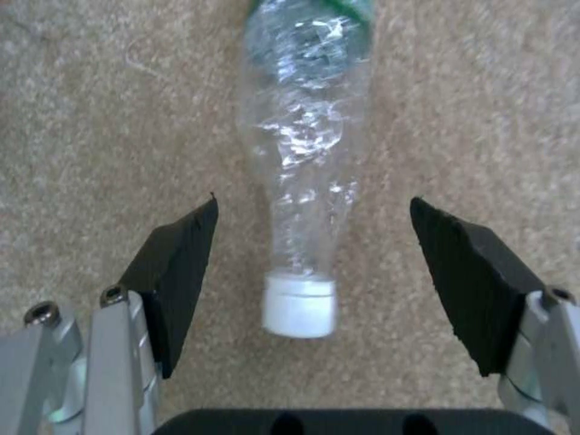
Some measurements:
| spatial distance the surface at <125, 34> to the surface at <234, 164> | 8.6 centimeters. |
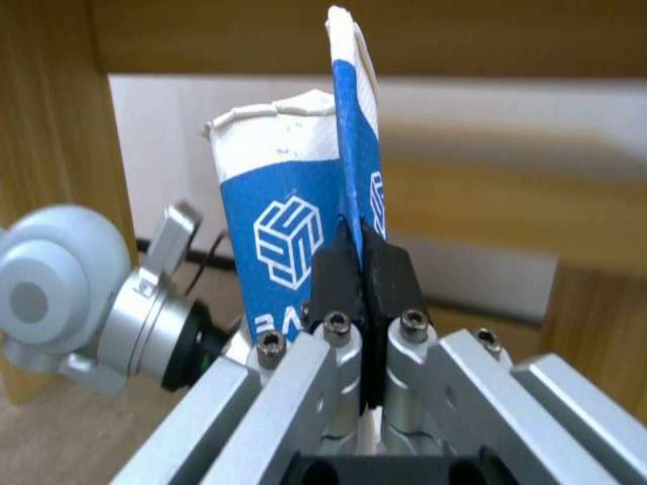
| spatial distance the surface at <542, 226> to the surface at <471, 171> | 11.1 centimeters. |
